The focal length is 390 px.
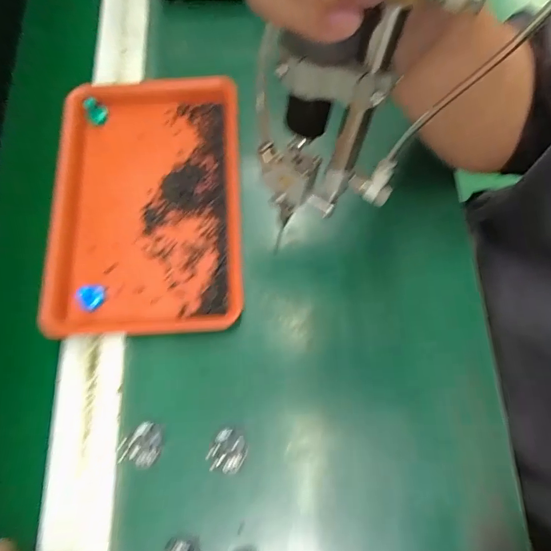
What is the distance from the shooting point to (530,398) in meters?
0.278

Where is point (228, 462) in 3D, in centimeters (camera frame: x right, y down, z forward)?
(-3.4, 13.6, 28.5)

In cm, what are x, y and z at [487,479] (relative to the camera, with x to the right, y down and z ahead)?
(15.9, 15.3, 29.5)

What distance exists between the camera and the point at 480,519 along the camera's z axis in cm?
28.1

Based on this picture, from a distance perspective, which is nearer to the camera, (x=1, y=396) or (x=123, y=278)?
(x=123, y=278)

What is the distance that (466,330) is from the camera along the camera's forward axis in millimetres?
361

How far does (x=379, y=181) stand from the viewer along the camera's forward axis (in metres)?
0.206

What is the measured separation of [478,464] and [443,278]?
15.8cm

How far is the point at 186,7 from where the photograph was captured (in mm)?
417

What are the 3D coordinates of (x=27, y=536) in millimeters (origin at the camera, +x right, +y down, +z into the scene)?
(-306, 322, 486)

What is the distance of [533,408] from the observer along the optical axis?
0.903 ft

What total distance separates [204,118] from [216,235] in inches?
4.76

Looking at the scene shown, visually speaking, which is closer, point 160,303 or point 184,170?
point 160,303

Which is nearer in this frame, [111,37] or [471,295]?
[471,295]

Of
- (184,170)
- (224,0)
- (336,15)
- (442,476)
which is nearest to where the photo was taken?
(336,15)

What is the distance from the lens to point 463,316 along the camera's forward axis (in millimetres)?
364

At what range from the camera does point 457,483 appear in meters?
0.300

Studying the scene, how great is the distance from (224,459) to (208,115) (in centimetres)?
30.3

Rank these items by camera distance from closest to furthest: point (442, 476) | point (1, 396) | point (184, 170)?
point (442, 476) → point (184, 170) → point (1, 396)

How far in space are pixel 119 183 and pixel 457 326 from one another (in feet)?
1.113

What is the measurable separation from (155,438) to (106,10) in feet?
1.370

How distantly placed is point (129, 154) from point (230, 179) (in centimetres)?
10.4

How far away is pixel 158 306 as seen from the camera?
32.7 cm
